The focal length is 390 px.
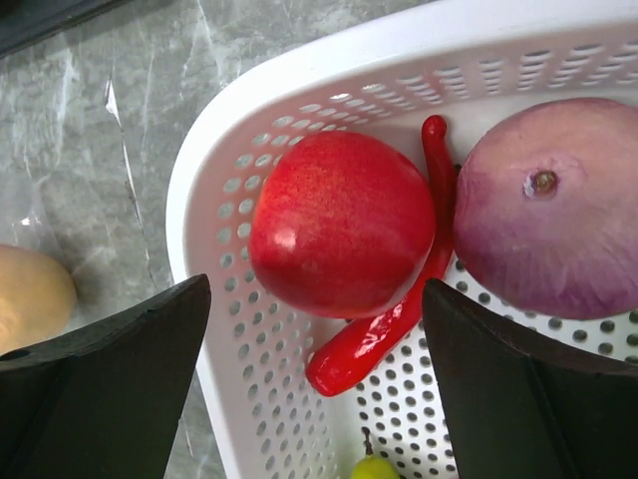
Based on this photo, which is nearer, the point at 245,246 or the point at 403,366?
the point at 245,246

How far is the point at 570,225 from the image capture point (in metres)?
0.12

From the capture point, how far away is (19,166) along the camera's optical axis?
31.1cm

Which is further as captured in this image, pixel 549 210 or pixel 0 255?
pixel 0 255

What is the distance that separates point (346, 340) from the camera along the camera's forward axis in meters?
0.20

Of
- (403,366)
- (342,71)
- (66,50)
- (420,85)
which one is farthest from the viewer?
(66,50)

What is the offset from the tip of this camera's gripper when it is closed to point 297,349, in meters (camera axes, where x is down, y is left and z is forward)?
(0.045, 0.011, 0.071)

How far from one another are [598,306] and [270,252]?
0.11m

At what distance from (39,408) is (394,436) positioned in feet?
0.76

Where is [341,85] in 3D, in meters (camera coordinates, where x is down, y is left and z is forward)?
(-0.044, -0.004, 0.113)

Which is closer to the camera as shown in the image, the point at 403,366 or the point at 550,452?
the point at 550,452

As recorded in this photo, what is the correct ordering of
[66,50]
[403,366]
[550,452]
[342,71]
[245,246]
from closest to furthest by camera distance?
[550,452], [342,71], [245,246], [403,366], [66,50]

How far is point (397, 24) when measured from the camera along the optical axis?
9.7 cm

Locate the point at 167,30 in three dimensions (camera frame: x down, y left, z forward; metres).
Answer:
(-0.118, 0.090, 0.220)

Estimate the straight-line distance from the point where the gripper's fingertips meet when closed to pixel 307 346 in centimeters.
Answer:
9.0

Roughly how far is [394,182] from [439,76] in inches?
1.48

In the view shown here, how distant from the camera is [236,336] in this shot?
0.582 ft

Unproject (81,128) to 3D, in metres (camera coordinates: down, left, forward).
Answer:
(-0.076, 0.172, 0.271)

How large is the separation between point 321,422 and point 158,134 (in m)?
0.21

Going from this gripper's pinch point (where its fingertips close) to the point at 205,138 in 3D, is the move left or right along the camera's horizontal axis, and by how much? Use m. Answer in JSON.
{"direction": "left", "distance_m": 0.035}

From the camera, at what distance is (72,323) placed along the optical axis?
358 mm

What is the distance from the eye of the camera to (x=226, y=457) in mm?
184

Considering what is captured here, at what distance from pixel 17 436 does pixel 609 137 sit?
0.509 feet

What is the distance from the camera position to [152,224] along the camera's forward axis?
0.906 feet

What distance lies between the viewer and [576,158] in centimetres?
11.7

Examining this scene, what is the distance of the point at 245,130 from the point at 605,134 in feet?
0.37

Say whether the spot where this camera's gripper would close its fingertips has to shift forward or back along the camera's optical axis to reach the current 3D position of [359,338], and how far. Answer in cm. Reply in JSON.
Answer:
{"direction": "forward", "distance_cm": 5.0}
